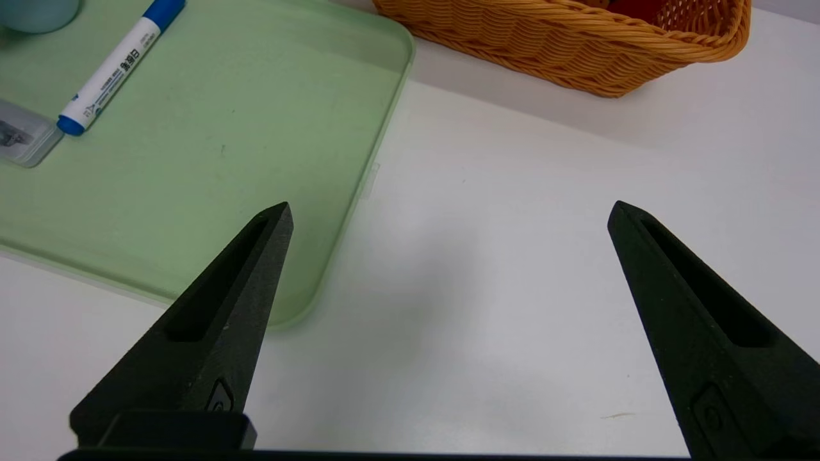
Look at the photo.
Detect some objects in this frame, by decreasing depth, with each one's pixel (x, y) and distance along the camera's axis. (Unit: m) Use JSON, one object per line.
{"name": "green tray", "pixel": [241, 109], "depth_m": 0.313}
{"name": "brown wicker basket", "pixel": [570, 43], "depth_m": 0.293}
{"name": "blue and white marker", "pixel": [84, 107], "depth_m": 0.287}
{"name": "clear plastic case", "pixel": [27, 137], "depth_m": 0.278}

